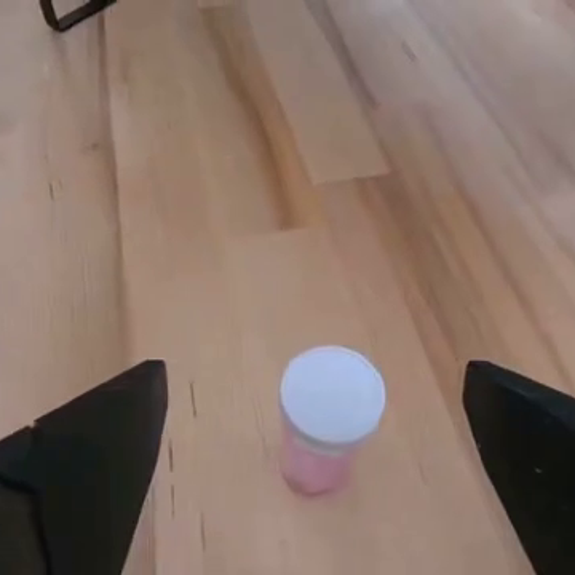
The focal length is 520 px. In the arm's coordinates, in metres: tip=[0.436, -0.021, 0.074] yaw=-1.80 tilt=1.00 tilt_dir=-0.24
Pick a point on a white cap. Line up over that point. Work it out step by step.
White cap: pixel (328, 419)
Where the gripper would land: (315, 414)
Error right in the picture ≈ 0.002 m
Error up in the picture ≈ -0.001 m
Picture right, in the arm's axes = (cos(yaw), sin(yaw)) = (cos(-1.80), sin(-1.80)) = (-0.227, -0.974)
Picture up, in the arm's axes = (-sin(yaw), cos(yaw)) = (0.974, -0.227)
Move = error right · picture right + error up · picture up = 0.002 · (-0.227, -0.974) + (-0.001) · (0.974, -0.227) = (-0.001, -0.002) m
Target = tip + move = (0.436, -0.021) + (-0.001, -0.002) = (0.435, -0.023) m
Distance to move = √((-0.001)² + (-0.002)²) = 0.002 m
Already lined up (within 0.02 m)? 0.002 < 0.02, so yes
